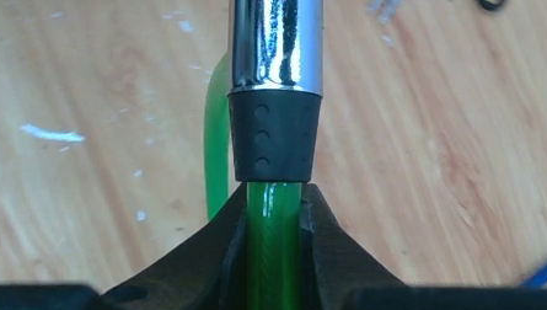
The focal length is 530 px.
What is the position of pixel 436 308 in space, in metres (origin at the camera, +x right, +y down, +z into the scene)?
(0.010, 0.010, 0.033)

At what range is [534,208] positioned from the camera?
0.432 metres

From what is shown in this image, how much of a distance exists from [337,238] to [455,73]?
0.349 m

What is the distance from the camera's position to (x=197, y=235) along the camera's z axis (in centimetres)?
10.3

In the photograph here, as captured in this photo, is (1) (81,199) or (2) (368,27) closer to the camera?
(1) (81,199)

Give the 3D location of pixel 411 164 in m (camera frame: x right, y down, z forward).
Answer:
(0.105, 0.007, 0.398)

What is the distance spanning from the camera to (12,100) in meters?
0.319

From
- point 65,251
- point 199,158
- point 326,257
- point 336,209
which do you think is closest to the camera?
point 326,257

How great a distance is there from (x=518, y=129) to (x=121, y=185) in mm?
316

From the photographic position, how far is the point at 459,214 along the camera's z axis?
40.9cm

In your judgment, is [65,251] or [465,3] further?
[465,3]

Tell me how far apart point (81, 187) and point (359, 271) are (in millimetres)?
277

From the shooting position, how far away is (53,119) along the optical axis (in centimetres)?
32.5

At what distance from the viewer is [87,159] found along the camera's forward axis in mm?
330

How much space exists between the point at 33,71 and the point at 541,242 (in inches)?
15.86

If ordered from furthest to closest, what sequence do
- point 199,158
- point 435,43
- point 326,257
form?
1. point 435,43
2. point 199,158
3. point 326,257

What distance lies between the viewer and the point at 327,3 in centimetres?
38.1

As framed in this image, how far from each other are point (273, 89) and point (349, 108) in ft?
0.922

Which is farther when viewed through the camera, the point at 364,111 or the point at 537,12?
the point at 537,12

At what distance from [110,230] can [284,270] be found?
24.5cm

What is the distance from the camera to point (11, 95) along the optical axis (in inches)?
12.53

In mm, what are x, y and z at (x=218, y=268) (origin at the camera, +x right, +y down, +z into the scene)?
(-9, 18, 87)

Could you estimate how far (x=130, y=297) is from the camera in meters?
0.072
